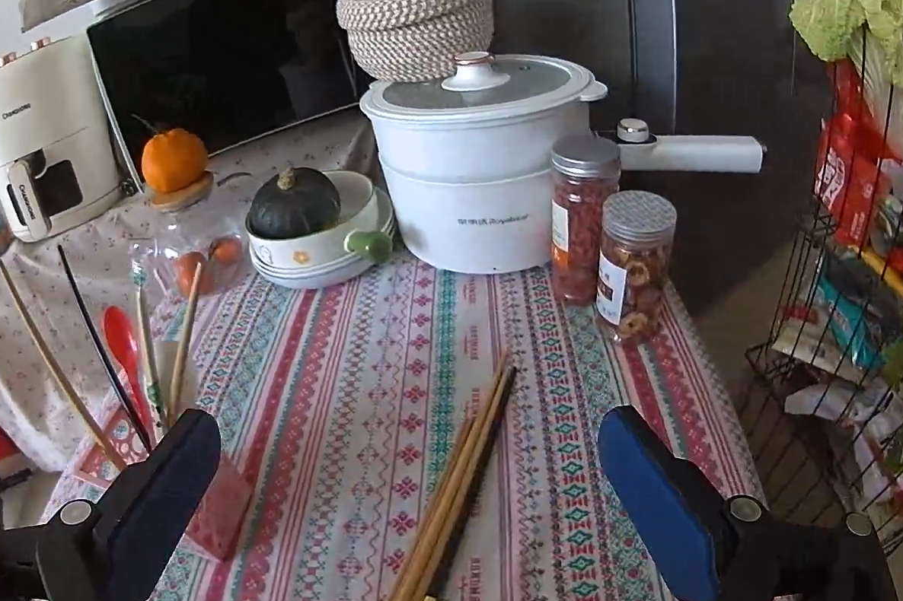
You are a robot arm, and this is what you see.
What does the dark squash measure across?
9.8 cm
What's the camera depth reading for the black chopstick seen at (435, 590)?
23.9 cm
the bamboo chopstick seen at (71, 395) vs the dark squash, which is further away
the dark squash
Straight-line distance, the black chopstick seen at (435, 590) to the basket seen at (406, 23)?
45.9 cm
